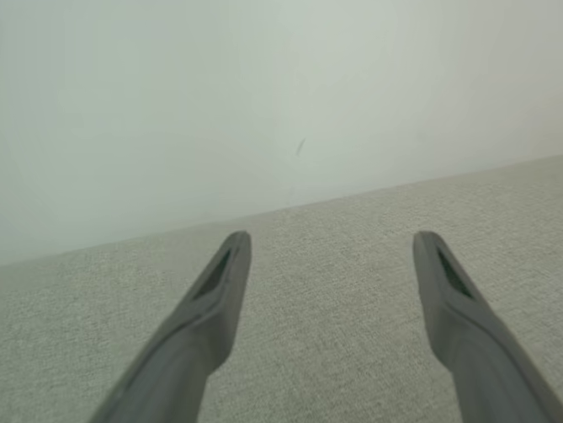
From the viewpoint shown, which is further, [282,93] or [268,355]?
[282,93]

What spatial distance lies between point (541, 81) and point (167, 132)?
51.9cm

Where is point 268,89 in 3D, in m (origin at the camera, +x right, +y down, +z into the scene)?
(-0.013, -0.132, 0.450)

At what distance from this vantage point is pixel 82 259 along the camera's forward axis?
278mm

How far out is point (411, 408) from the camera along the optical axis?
154 millimetres

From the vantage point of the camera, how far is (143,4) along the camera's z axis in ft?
1.257

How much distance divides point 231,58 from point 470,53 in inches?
12.39

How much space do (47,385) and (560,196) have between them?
1.302 feet

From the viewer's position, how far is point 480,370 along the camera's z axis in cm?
6.7

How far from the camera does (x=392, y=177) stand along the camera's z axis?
1.793 feet

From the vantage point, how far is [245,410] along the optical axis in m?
0.157

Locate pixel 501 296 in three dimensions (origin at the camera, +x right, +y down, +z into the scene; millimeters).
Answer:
(120, 46, 214)

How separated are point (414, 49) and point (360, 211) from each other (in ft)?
0.894

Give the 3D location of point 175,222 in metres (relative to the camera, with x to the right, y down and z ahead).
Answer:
(-0.116, 0.012, 0.471)

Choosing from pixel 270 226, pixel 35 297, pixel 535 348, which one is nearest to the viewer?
pixel 535 348

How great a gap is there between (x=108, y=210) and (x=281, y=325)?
0.306m

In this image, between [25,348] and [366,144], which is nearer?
[25,348]

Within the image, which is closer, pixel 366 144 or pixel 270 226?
pixel 270 226

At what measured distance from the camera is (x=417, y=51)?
491 mm

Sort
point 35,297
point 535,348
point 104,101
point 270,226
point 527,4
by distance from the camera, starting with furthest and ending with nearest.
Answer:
point 527,4
point 104,101
point 270,226
point 35,297
point 535,348

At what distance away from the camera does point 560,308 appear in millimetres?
202

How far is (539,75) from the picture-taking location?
0.550 meters

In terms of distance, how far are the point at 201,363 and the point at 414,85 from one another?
501mm
